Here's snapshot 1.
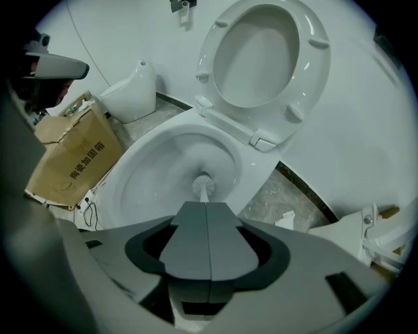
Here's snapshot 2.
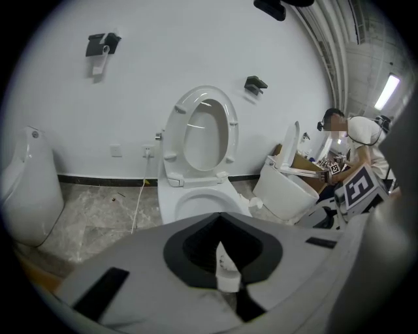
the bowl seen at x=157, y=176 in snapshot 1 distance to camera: 0.321 m
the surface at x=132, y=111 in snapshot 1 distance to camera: 0.799 m
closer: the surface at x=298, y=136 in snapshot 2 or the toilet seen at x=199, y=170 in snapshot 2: the toilet seen at x=199, y=170 in snapshot 2
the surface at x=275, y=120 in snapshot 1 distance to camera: 0.197 m
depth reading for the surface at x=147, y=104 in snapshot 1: 0.840 m
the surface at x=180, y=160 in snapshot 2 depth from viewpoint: 0.381 m
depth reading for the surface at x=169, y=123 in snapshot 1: 0.310 m
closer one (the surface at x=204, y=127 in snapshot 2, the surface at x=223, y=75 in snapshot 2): the surface at x=204, y=127 in snapshot 2
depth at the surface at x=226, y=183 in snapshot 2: 0.545 m
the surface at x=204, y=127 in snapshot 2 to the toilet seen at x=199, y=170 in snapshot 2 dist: 0.200 m
